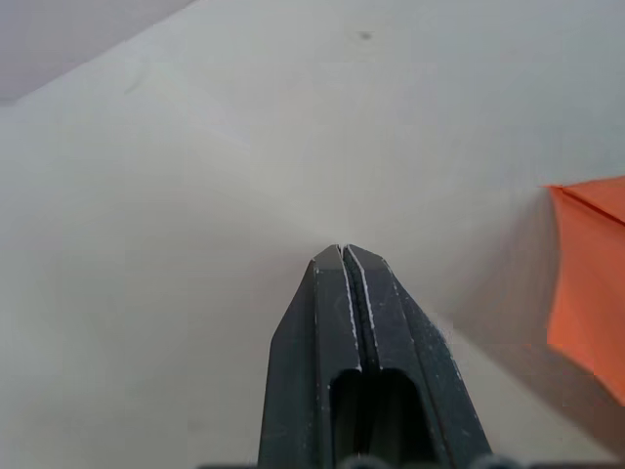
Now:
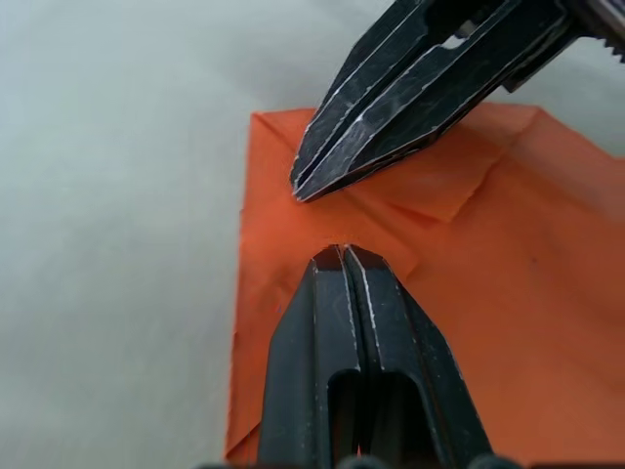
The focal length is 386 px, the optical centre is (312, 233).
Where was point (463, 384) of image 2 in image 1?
on the gripper
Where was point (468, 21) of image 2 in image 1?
out of view
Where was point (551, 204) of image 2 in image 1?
out of view
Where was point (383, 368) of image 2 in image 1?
on the gripper
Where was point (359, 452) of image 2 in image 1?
on the gripper
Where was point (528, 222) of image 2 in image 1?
out of view
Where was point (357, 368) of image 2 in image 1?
on the gripper
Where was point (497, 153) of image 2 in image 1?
out of view
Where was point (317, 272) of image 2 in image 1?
on the gripper
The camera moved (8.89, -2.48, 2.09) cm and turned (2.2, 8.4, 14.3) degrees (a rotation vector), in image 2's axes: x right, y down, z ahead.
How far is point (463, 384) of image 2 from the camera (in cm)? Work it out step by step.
Match in image 1: it moves with the camera, so can't triangulate
Depth: about 6.0 cm
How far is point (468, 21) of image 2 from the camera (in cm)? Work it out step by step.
Match in image 1: out of view, so can't triangulate
Depth: about 9.8 cm
